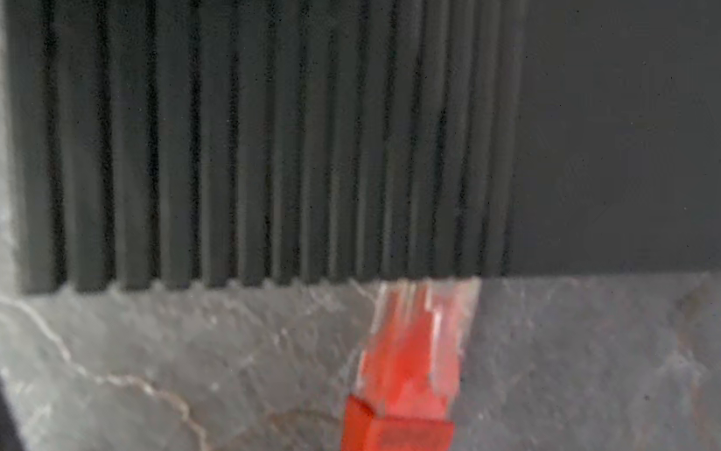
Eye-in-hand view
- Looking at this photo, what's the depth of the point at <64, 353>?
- Roughly 3.2 inches from the viewpoint.
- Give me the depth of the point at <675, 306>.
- 4.4 inches or so.
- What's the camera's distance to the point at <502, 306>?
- It's roughly 4.0 inches from the lens.
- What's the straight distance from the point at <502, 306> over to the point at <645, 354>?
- Best guess: 1.3 inches.
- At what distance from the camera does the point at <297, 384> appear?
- 3.6 inches.
